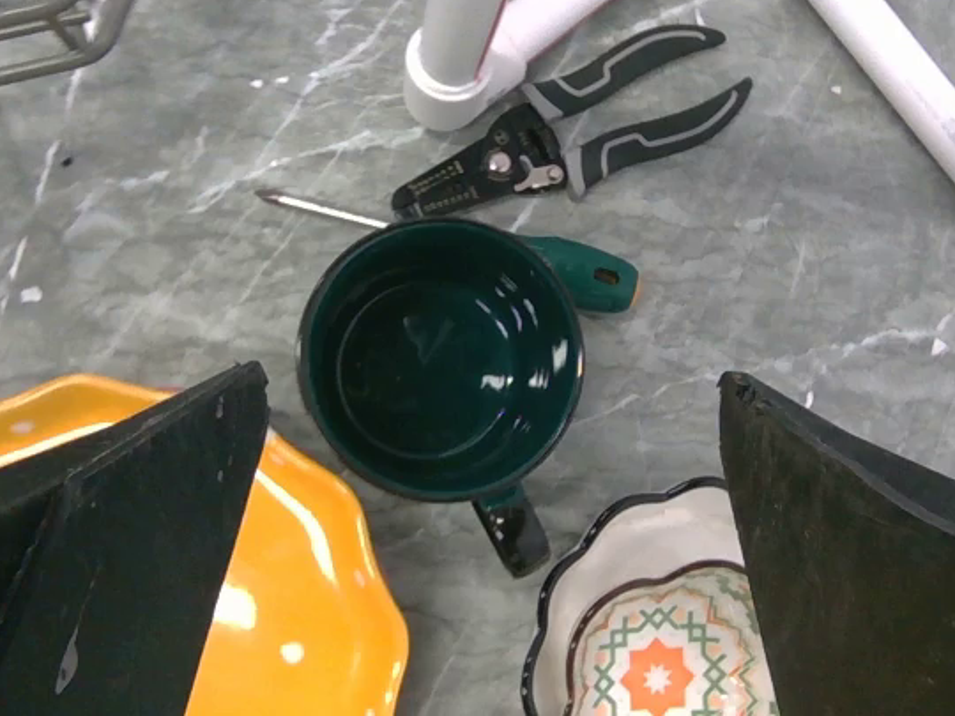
remaining end effector advance to the dark teal mug seen at column 443, row 358:
9.7 centimeters
L/R of the patterned bowl seen at column 644, row 646 w.r.t. gripper:
Right
the green screwdriver seen at column 598, row 274 approach depth from fingertips:
12.7 centimeters
L/R offset from the fingertips to the dark teal mug seen at column 443, row 358:
2.4 centimeters left
the black-handled pliers seen at column 515, row 159 approach depth from fingertips:
17.4 centimeters
